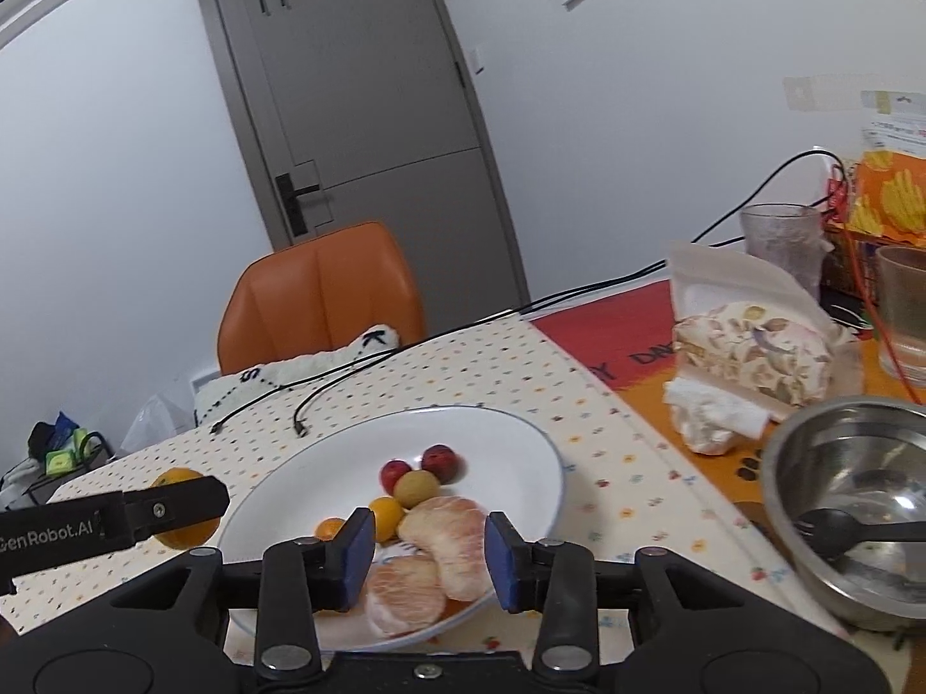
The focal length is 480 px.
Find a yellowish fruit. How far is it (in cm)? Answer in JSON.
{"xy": [415, 487], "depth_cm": 28.3}
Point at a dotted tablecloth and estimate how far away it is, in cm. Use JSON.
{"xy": [606, 444], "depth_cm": 30.2}
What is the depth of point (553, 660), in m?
0.056
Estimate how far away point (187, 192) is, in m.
1.457
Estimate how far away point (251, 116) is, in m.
1.395
